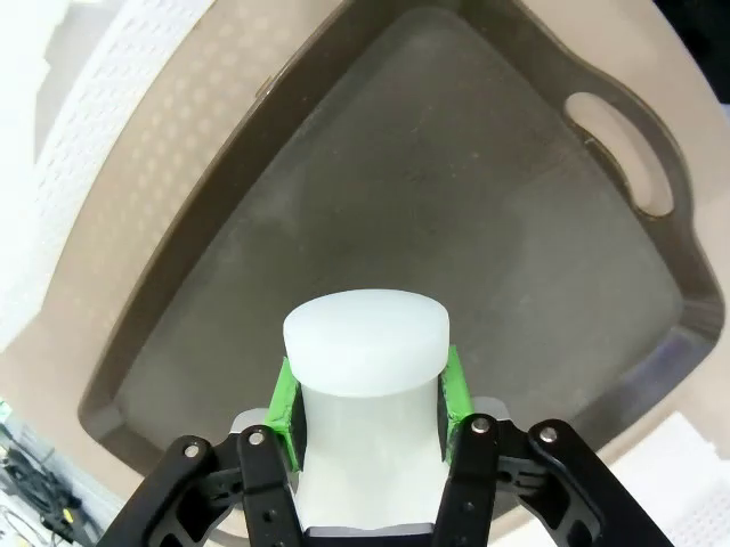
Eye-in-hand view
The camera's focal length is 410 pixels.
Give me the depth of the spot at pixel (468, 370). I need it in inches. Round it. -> 10 inches
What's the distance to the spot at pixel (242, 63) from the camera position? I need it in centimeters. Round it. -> 18 centimeters
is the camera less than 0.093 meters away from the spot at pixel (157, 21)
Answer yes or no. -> no
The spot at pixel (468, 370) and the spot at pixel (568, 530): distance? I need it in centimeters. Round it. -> 16 centimeters
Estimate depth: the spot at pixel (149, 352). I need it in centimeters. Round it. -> 25 centimeters
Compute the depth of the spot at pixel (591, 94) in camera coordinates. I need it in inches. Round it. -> 6 inches
